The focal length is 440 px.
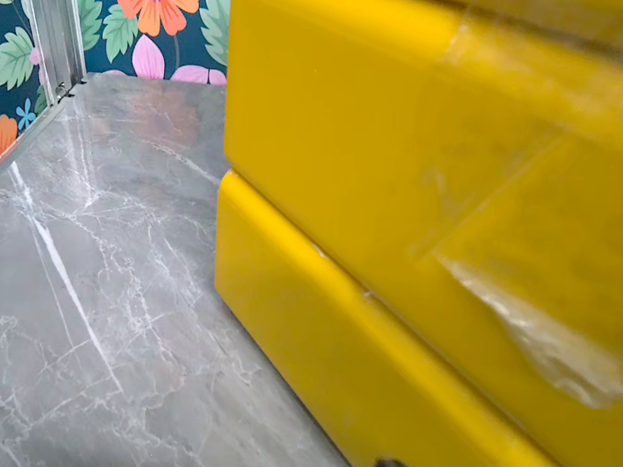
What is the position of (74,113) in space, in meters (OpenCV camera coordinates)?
(-0.218, -0.107, 0.369)

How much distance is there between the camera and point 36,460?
0.517ft

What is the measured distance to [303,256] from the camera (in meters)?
0.16

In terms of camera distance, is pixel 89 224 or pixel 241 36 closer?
pixel 241 36

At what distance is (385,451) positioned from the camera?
0.536 ft

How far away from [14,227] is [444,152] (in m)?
0.26

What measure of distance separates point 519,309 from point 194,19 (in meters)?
0.40

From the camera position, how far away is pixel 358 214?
136 millimetres

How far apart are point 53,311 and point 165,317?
62 mm

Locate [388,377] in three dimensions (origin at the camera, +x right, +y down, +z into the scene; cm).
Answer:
(2.1, 4.1, 14.8)

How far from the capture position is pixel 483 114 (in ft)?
0.33

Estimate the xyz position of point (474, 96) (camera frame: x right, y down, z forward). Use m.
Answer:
(0.030, -0.025, 0.102)

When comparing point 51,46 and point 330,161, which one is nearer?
point 330,161

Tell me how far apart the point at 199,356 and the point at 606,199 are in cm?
16.7

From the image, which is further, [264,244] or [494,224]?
[264,244]

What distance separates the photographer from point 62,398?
178mm

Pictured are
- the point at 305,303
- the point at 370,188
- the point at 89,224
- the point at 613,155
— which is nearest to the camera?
the point at 613,155

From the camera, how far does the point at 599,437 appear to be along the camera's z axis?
10.9 centimetres

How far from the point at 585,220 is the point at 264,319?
129 millimetres

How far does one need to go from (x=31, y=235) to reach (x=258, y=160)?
0.18 metres

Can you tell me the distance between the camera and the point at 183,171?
32.2 cm

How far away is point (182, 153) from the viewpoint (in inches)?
13.44

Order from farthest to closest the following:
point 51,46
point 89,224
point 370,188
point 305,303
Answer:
point 51,46, point 89,224, point 305,303, point 370,188
